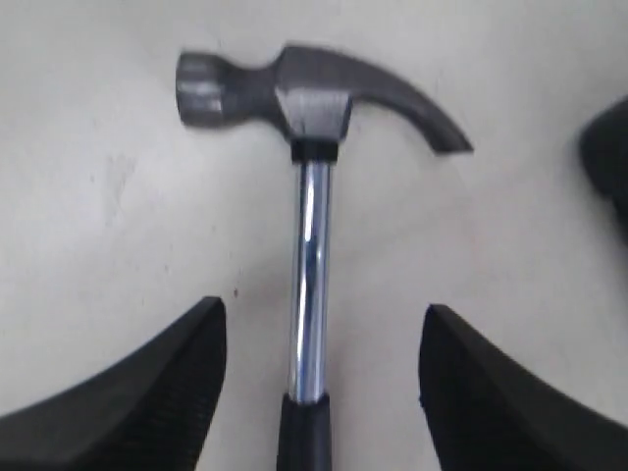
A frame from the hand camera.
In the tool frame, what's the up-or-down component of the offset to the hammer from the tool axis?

Up 5.6 cm

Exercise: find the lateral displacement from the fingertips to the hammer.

Left 0.3 cm

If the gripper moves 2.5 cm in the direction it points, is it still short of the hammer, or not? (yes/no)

Yes

